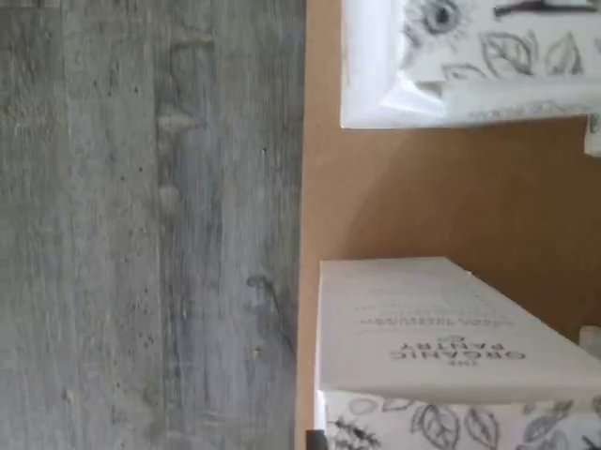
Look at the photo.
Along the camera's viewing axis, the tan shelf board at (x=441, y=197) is 0.30m out.
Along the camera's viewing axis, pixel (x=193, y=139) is 0.36m out.
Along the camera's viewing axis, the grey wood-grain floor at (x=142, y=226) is 0.37m out.
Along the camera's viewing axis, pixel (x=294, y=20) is 0.35m out.
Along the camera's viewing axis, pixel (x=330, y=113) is 0.29m out.
